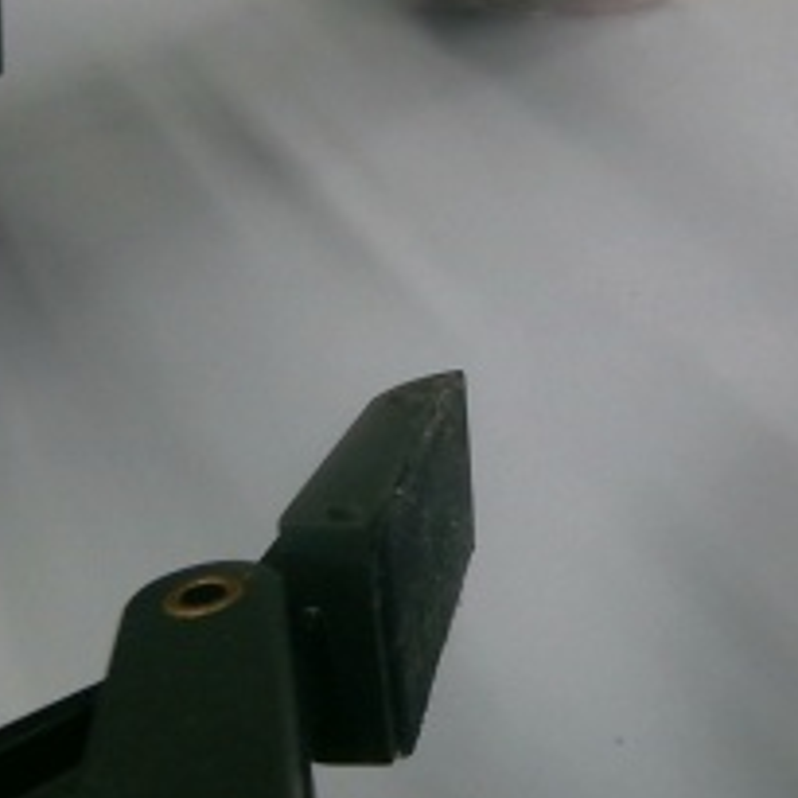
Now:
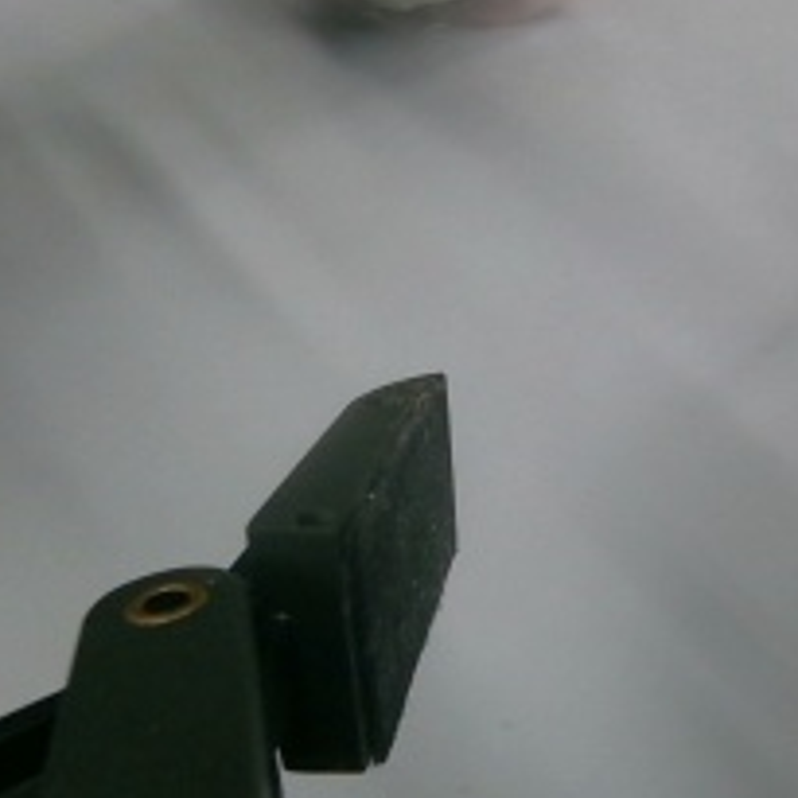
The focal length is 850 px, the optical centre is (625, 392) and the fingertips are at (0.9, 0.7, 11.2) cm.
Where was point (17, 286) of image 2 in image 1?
[139, 262]
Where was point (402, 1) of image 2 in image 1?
out of view
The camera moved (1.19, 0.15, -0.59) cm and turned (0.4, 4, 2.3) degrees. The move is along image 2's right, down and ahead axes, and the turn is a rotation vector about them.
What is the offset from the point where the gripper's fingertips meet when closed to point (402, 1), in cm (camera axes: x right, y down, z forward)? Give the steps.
In image 1: out of view, so can't triangulate
Depth by eye: about 26.7 cm
Right of the camera = (x - centre x) * depth / focal length = (402 - 625) * 26.7 / 850 = -7.0 cm
Down from the camera = (y - centre y) * depth / focal length = (1 - 392) * 26.7 / 850 = -12.3 cm
Offset = (right, down, depth) - fingertips = (-7.0, -12.3, 26.7) - (0.9, 0.7, 11.2) = (-7.9, -13.0, 15.5) cm
Would closing now pinch that exact spot? no
